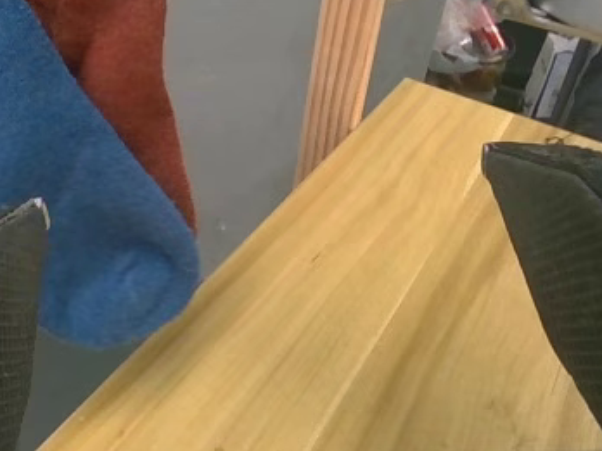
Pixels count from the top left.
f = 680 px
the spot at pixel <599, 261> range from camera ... 8.2 cm
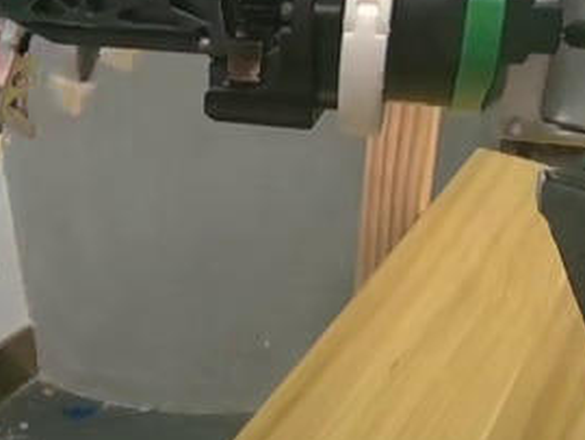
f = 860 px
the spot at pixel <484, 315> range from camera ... 45.9 cm
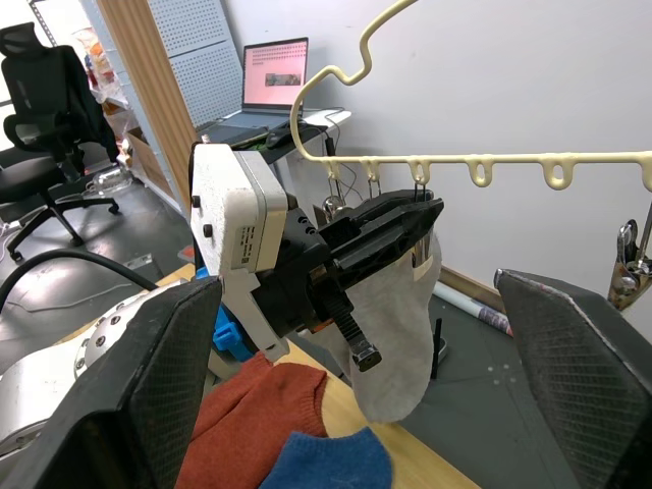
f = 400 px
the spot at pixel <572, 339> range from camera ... 7.3 cm
